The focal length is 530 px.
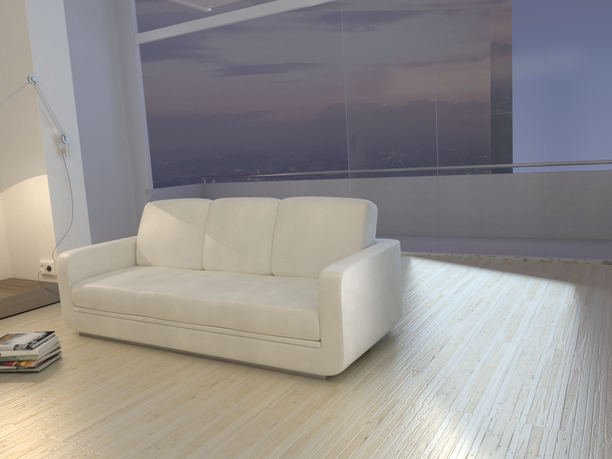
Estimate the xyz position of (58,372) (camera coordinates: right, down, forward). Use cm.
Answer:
(-138, 80, 296)

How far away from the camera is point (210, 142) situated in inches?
424

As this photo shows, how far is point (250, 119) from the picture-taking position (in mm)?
10857

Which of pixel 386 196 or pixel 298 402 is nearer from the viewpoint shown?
pixel 298 402

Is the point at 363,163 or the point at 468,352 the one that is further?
the point at 363,163

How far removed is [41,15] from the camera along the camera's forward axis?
433cm

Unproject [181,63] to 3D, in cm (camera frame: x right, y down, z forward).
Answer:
(-247, -328, 1050)

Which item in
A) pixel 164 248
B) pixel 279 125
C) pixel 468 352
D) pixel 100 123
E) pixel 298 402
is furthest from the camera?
pixel 279 125

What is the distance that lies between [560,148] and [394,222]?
175cm

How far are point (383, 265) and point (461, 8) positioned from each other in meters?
3.27

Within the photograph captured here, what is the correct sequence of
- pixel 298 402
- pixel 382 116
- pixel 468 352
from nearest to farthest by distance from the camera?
pixel 298 402 → pixel 468 352 → pixel 382 116

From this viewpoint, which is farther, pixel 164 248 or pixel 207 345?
pixel 164 248

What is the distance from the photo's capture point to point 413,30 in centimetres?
529

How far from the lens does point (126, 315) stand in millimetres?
3295

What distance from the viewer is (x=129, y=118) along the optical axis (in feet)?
24.3

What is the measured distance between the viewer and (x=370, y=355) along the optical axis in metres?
2.93

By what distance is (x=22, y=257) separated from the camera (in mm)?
4754

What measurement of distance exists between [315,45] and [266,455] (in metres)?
10.0

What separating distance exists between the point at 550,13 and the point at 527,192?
1583 mm

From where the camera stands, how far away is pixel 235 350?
113 inches

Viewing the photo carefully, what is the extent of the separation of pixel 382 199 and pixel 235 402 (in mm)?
3638

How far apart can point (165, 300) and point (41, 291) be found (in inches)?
73.9

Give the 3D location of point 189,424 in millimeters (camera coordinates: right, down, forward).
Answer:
(-502, 840, 2288)
